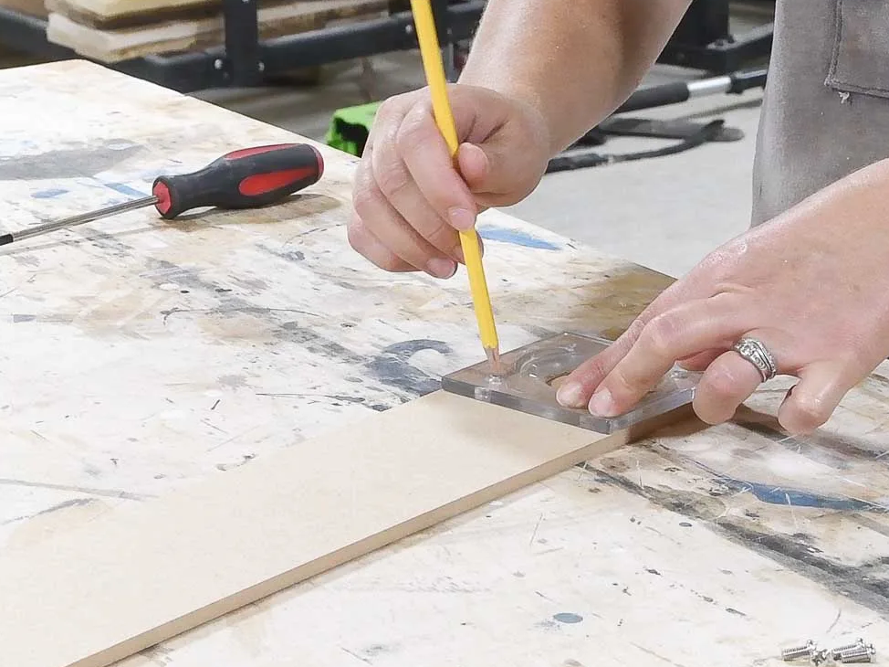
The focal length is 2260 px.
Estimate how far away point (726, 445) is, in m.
0.909
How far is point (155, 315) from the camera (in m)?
1.019
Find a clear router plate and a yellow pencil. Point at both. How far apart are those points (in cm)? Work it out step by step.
Clear router plate: pixel (556, 364), depth: about 96.6 cm
Yellow pencil: pixel (451, 141), depth: about 101.4 cm
Gap in the image plane: about 10.6 cm
Depth gap = 101.4 - 96.6 = 4.8 cm
Straight-line distance = sqrt(gap in the image plane^2 + depth gap^2) = sqrt(10.6^2 + 4.8^2) = 11.6 cm
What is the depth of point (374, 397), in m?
0.948
